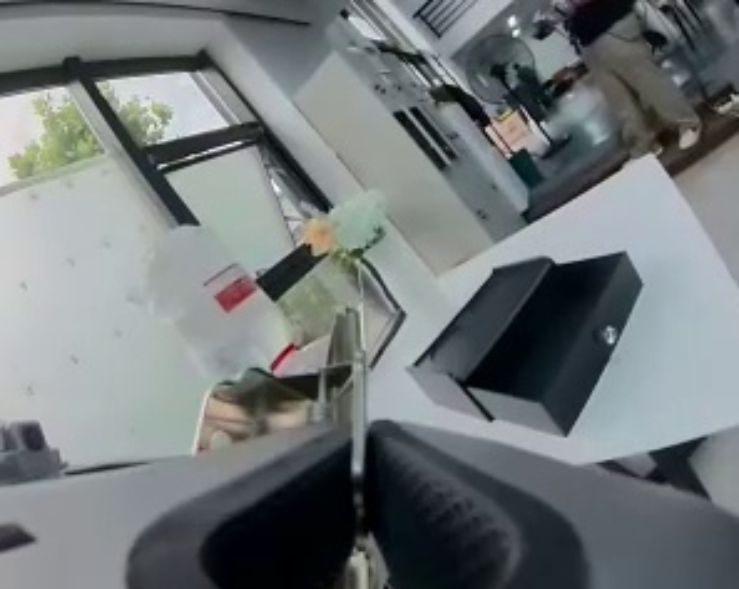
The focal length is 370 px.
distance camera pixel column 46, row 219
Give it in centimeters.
115.0 centimeters
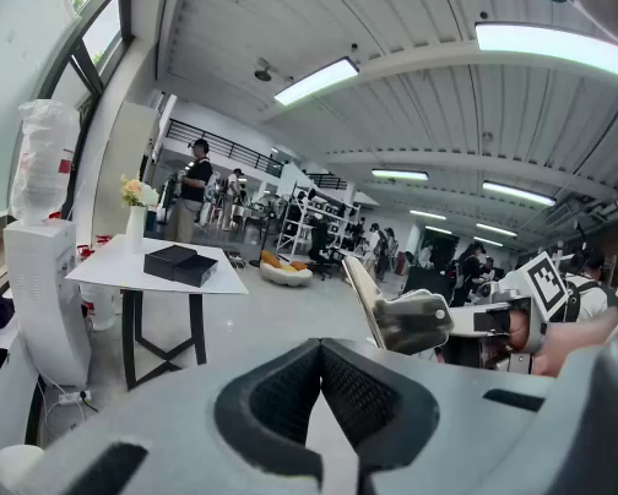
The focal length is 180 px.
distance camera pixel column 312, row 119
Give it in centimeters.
298.0 centimeters
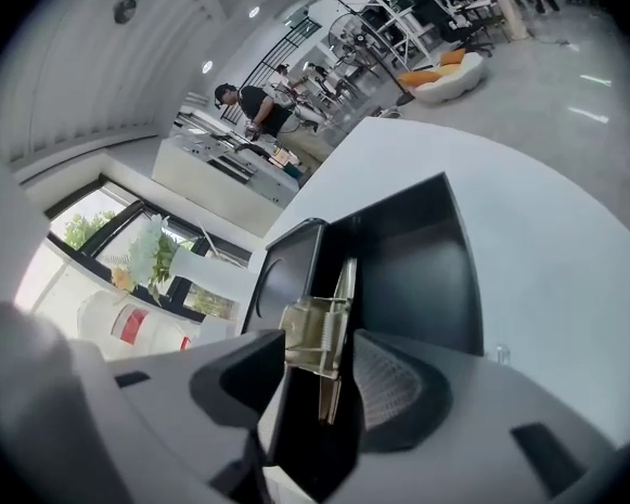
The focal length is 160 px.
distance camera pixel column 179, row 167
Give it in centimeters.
111.8 centimeters
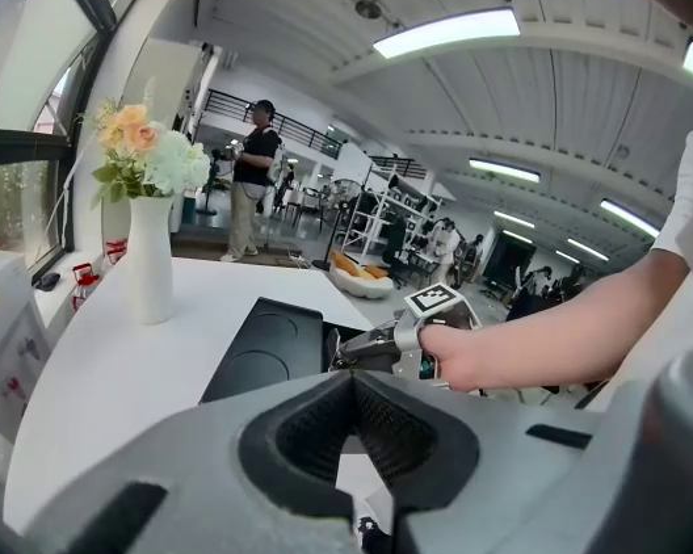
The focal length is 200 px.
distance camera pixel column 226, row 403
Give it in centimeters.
6.5 centimeters
